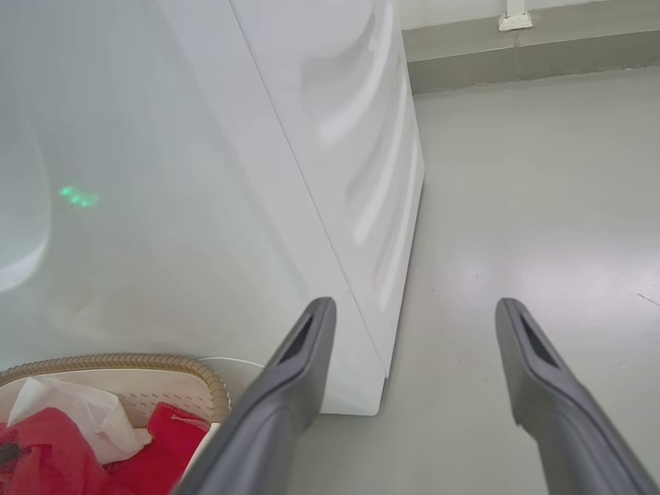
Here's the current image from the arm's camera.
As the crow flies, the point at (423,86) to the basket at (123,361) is 29.8 in.
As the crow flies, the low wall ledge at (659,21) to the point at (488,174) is 20.1 in.
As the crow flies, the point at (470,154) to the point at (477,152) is 0.5 in.
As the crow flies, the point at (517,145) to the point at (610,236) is 9.9 in.
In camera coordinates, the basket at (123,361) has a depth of 14.6 in.
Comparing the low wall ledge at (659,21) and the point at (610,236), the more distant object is the low wall ledge at (659,21).
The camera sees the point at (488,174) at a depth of 24.2 in.
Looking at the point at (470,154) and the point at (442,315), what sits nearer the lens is the point at (442,315).
